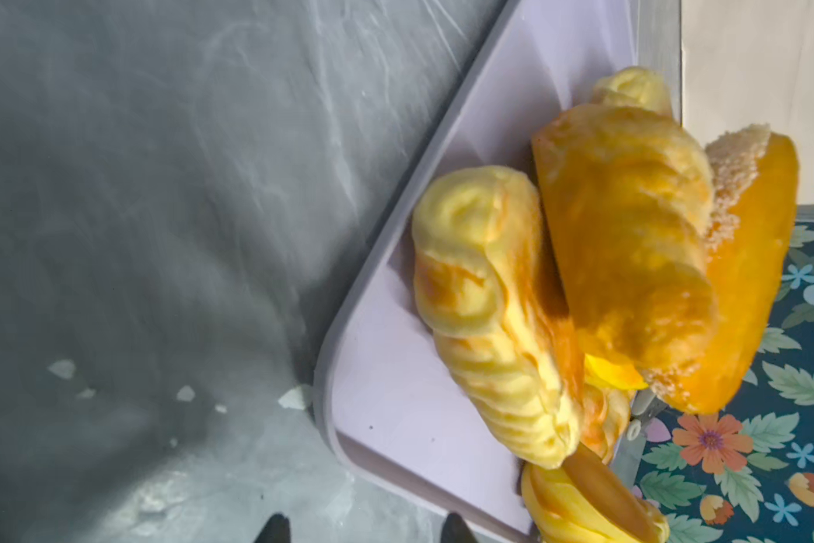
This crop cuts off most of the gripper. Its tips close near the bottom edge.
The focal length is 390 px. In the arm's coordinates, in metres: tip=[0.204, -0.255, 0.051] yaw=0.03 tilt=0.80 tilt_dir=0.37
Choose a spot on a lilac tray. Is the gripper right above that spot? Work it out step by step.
Lilac tray: pixel (404, 430)
Spot straight below the gripper: (366, 539)
Offset right in the picture ≈ 0.058 m
Offset up in the picture ≈ -0.009 m (measured in the arm's xy plane; from this camera angle, the point appears above the landing spot)
Picture right, in the arm's axes = (cos(yaw), sin(yaw)) = (cos(0.03), sin(0.03)) = (1.000, 0.030)
Picture up, in the arm's axes = (-sin(yaw), cos(yaw)) = (-0.030, 1.000)
Move = offset right × picture right + offset up × picture up = 0.058 × (1.000, 0.030) + (-0.009) × (-0.030, 1.000) = (0.058, -0.007) m
Goal = tip + move = (0.204, -0.255) + (0.058, -0.007) = (0.262, -0.262) m
Length of the move = √(0.058² + (-0.007)²) = 0.058 m
Lined up (within 0.02 m)? 0.058 ≥ 0.02, so no
